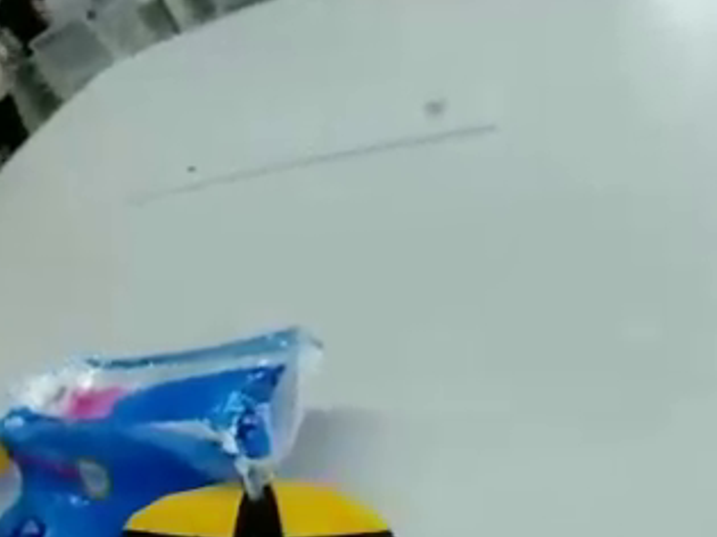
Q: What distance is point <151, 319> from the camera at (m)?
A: The camera is separated from point <151, 319> by 0.256 m.
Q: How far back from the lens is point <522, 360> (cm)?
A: Point <522, 360> appears at a camera distance of 17.9 cm.
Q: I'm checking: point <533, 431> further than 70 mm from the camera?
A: Yes
